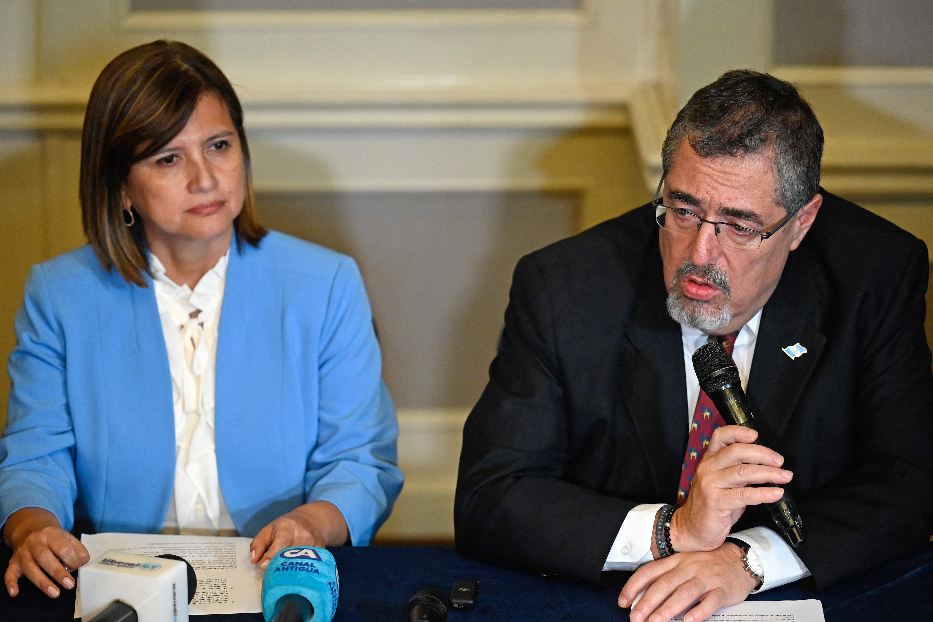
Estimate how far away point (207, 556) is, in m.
5.894
